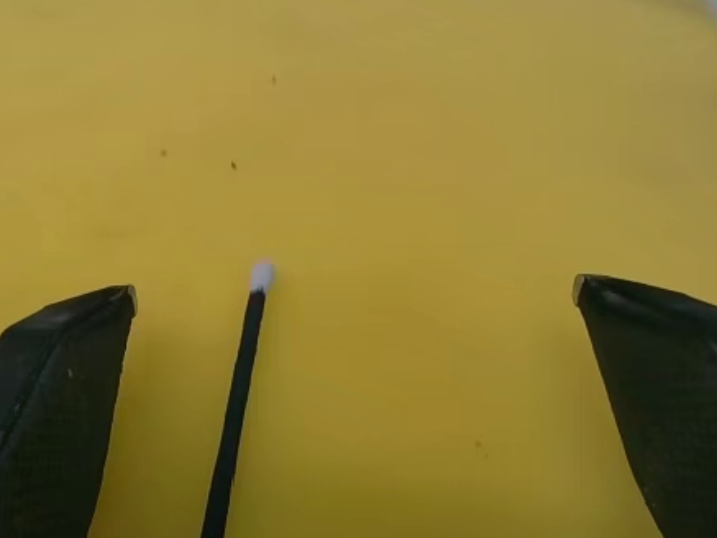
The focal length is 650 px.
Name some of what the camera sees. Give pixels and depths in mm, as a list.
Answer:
- match [235,410]: 112 mm

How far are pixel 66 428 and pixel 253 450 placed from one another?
4.3 centimetres

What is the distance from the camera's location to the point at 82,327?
3.09 inches

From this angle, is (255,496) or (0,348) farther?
(255,496)

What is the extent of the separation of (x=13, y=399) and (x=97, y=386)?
0.82 inches

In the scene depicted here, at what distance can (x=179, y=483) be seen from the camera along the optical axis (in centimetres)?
10.3

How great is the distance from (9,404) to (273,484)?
0.054 metres

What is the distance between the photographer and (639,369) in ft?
0.295

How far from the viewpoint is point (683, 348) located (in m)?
0.080

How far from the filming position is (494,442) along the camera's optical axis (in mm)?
112

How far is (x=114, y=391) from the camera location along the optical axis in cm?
9.1

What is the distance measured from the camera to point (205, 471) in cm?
10.5

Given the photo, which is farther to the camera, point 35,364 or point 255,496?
point 255,496

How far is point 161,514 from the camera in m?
0.099

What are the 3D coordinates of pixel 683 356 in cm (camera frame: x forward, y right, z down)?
(8.0, 3.8, 1.0)

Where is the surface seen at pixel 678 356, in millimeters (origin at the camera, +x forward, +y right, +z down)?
(81, 38, 10)

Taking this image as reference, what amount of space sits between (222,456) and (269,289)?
0.125 feet
